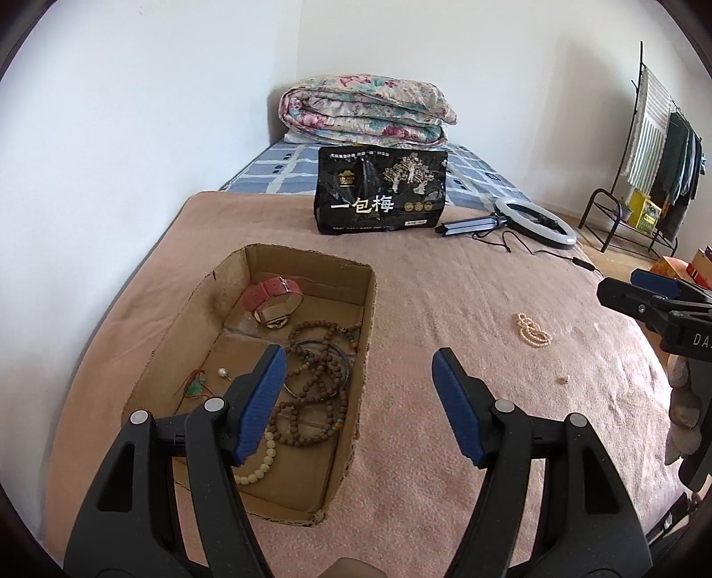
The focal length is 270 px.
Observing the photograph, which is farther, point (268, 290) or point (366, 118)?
point (366, 118)

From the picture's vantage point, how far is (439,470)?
0.625 ft

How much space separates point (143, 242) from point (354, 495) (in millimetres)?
484

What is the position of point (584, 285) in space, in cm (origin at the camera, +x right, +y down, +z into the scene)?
(47.2, 1.0, 42.4)

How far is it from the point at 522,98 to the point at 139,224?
195.8cm

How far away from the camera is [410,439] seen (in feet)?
0.703

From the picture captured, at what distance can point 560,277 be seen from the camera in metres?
0.437

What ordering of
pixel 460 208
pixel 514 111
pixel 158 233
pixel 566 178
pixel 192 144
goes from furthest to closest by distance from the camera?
pixel 566 178
pixel 514 111
pixel 460 208
pixel 192 144
pixel 158 233

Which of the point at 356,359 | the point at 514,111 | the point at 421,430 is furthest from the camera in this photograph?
the point at 514,111

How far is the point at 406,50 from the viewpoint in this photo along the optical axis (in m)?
1.100

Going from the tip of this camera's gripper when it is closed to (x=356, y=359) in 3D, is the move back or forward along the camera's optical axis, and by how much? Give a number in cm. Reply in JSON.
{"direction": "forward", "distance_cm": 12.6}

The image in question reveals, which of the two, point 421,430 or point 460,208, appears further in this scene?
point 460,208

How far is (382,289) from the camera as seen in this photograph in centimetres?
36.7

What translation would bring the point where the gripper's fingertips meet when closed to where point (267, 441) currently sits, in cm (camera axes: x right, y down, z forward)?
(-7.4, 10.0, 6.2)

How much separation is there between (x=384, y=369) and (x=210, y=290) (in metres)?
0.202

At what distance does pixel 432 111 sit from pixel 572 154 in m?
1.372

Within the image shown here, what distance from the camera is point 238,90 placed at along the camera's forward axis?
0.616 m

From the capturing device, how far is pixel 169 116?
0.363 metres

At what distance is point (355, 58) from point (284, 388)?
159.4 centimetres

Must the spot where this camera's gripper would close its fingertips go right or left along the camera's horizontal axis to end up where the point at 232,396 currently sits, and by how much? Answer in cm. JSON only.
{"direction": "left", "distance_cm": 4.0}

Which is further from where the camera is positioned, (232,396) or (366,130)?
(366,130)

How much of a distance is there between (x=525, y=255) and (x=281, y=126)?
46.32 inches

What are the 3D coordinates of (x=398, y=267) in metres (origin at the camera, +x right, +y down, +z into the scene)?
(0.063, -0.019, 0.408)

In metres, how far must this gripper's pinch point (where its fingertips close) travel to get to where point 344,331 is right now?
0.160

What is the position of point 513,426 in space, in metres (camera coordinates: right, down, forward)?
(0.045, 0.042, 0.061)

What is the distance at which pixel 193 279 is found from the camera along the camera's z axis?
0.341 m

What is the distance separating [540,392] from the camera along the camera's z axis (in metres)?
0.249
